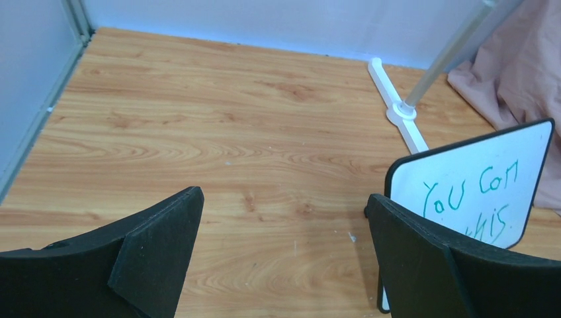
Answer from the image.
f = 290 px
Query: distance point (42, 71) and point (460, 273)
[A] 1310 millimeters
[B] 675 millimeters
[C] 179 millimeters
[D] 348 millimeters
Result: [B] 675 millimeters
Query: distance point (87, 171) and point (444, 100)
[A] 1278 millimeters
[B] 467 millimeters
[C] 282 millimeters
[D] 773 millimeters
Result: [D] 773 millimeters
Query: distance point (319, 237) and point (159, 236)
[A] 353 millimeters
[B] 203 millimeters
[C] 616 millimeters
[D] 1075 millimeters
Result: [A] 353 millimeters
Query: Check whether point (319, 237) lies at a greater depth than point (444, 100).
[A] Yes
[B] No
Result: [B] No
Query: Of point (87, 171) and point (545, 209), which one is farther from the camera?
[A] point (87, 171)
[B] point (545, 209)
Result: [B] point (545, 209)
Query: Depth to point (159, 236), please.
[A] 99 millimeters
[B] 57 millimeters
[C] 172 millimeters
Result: [A] 99 millimeters
